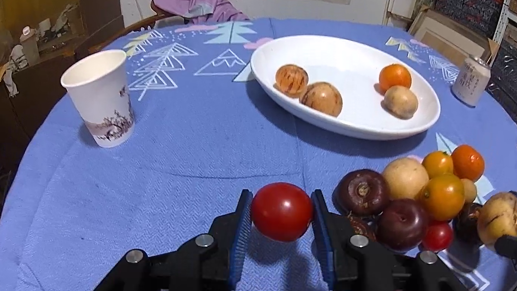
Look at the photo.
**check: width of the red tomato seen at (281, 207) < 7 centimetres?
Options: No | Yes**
Yes

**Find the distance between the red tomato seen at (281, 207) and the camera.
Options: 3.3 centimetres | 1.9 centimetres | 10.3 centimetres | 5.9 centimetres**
10.3 centimetres

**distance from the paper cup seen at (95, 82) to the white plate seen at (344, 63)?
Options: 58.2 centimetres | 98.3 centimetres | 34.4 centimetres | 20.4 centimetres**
34.4 centimetres

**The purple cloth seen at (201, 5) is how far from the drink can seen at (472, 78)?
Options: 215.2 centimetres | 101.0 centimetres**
101.0 centimetres

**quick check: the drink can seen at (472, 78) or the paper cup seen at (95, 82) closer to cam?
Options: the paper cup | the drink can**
the paper cup

